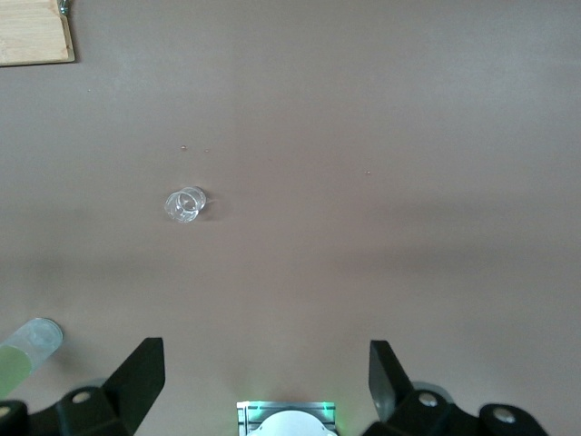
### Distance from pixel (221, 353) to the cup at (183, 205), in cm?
~29.7 cm

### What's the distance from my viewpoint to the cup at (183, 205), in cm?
~58.1 cm

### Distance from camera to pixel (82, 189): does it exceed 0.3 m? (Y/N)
Y

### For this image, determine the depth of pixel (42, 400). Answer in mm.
~703 mm

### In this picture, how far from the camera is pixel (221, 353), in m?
~0.671 m

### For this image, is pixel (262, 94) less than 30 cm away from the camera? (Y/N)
N

